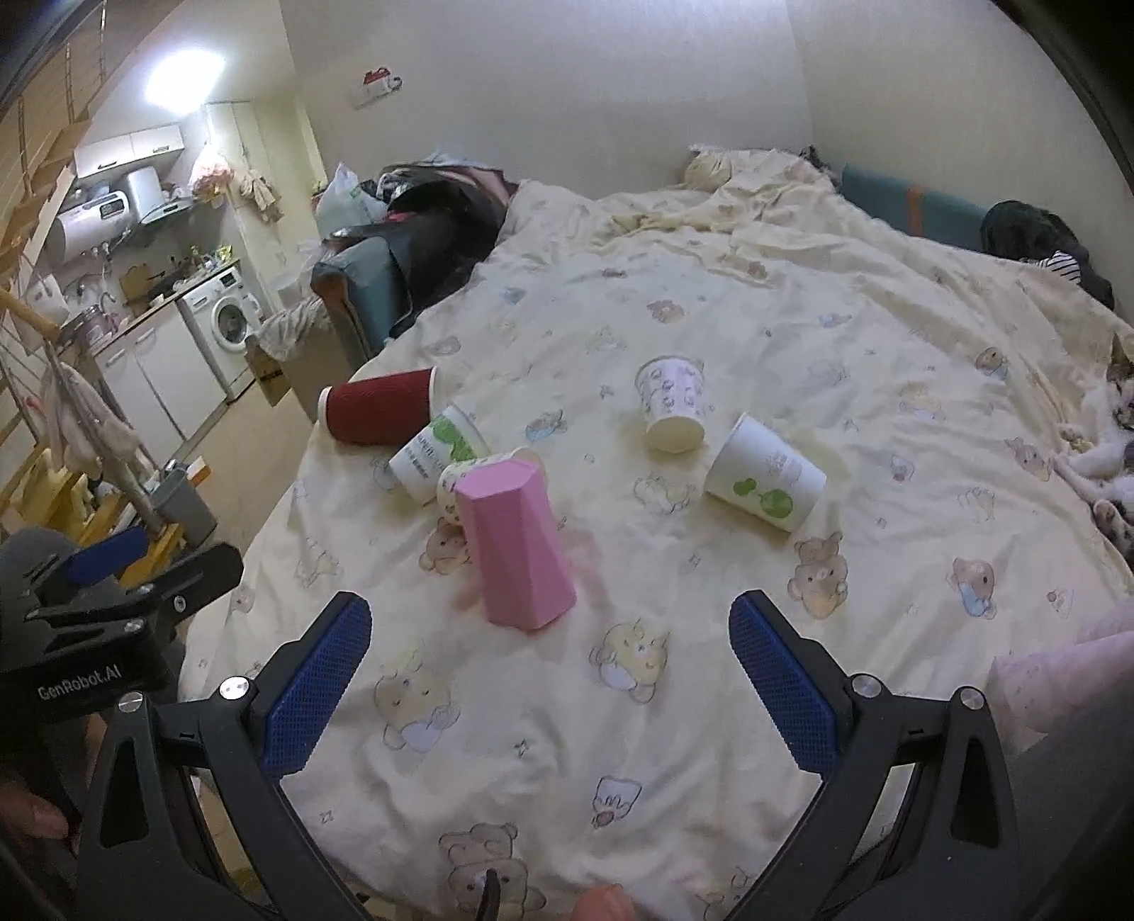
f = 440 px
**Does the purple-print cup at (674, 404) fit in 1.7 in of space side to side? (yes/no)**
no

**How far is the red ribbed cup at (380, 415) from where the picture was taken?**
roughly 41.3 cm

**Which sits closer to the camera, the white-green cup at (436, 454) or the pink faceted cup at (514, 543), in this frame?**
the pink faceted cup

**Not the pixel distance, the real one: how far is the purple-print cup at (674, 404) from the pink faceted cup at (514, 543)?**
roughly 19.8 cm

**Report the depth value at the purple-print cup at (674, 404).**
roughly 36.4 cm

